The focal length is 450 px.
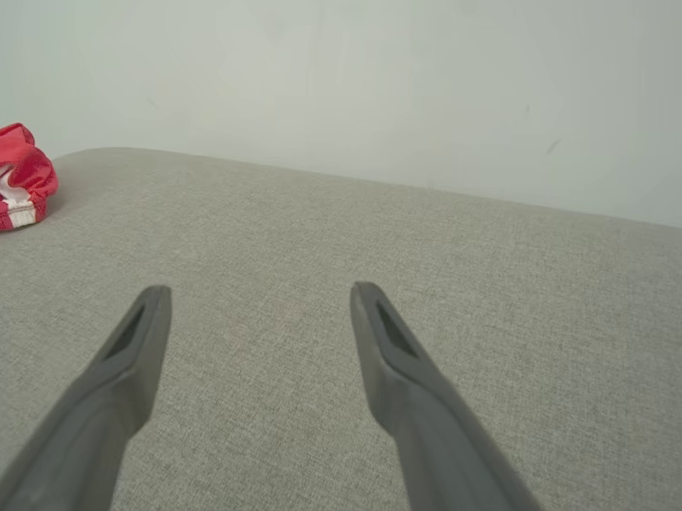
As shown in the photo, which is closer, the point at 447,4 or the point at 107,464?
the point at 107,464

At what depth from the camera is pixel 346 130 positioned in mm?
592

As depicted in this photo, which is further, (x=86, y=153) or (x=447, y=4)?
(x=86, y=153)

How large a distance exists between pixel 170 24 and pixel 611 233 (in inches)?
23.78

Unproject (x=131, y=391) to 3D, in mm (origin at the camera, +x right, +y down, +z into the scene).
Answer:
(-38, 25, 75)

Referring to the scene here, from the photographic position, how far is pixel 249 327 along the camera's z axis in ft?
0.80

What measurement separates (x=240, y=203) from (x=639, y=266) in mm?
284

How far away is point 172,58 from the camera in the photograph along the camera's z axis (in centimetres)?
64.8

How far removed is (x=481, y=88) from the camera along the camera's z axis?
1.675ft

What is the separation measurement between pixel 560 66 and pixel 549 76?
0.01 m

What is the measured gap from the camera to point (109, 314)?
0.837 feet

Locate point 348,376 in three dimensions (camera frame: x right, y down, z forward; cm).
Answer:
(0.3, 5.8, 21.6)

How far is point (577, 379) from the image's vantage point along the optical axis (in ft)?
0.70

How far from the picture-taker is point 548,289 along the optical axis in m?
0.27

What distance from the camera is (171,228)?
34.1 cm

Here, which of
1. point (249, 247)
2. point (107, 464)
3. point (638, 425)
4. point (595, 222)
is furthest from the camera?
point (595, 222)

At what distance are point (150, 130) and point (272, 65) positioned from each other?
0.28m

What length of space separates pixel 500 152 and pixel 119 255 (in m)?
0.42

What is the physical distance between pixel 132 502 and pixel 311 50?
1.745 ft

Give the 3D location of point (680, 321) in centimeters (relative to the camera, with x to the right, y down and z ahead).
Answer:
(17.4, 3.4, 25.0)

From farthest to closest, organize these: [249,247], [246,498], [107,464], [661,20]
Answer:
[661,20] → [249,247] → [246,498] → [107,464]

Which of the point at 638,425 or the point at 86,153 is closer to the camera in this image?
the point at 638,425

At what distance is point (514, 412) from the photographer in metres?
0.20
